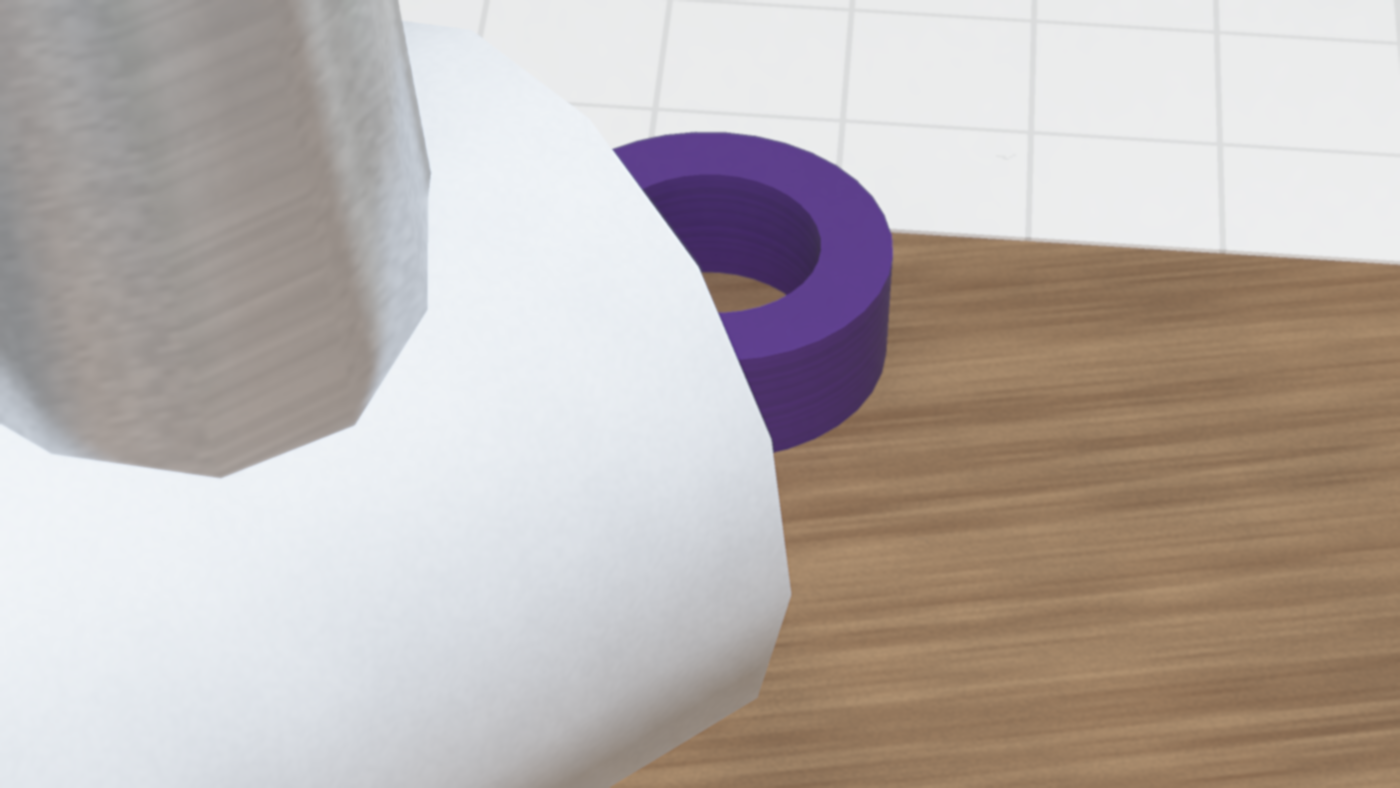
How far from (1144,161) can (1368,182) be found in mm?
35

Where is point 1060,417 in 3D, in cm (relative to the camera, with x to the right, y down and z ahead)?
(5.3, 0.3, 62.1)

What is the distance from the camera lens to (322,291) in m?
0.357

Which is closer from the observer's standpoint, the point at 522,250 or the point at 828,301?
the point at 522,250

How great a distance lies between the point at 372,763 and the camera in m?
0.367

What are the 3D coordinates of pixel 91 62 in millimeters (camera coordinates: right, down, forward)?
(-48, -26, 337)

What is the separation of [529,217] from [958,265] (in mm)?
273

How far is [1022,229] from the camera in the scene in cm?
65.2

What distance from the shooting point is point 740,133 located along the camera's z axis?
2.097 ft

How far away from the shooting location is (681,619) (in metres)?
0.386

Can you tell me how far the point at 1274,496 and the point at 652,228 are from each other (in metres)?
0.244

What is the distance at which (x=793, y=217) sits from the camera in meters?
0.630

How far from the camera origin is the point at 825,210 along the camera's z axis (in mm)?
626

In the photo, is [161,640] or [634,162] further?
[634,162]

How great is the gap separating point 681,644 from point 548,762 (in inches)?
0.64

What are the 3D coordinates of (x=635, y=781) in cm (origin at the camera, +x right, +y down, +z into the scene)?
(-0.9, 5.2, 56.4)

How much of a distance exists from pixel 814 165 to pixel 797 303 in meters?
0.032

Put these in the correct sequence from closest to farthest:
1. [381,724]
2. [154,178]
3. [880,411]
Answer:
[154,178], [381,724], [880,411]

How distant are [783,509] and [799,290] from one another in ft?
0.106

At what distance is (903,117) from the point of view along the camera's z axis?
67.3cm

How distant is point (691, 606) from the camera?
1.267ft

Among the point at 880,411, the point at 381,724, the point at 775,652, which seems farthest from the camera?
the point at 880,411

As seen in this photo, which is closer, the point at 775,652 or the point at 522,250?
the point at 522,250
